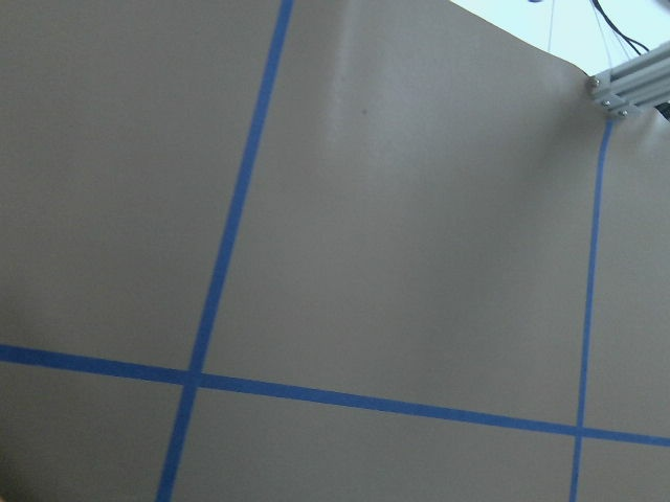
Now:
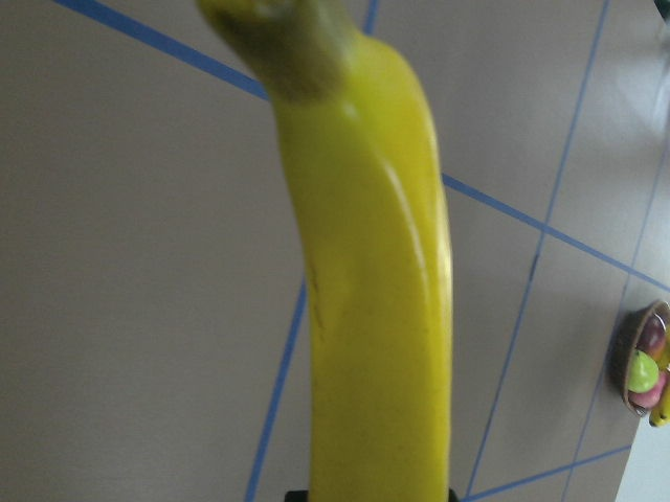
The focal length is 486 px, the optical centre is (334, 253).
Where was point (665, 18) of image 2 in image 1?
out of view
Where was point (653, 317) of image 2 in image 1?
out of view
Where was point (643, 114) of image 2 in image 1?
out of view
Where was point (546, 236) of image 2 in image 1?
out of view
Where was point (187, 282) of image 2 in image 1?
out of view
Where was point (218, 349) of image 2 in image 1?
out of view
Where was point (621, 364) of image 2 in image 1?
out of view
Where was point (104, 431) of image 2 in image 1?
out of view
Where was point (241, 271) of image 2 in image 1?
out of view
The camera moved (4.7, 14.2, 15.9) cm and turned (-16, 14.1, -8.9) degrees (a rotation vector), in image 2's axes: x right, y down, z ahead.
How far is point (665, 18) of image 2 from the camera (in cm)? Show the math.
Same point in image 1: out of view, so can't triangulate
Depth by eye ~ 69.5 cm
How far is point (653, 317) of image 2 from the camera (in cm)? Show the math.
Same point in image 1: out of view, so can't triangulate
Depth by eye ~ 89.1 cm
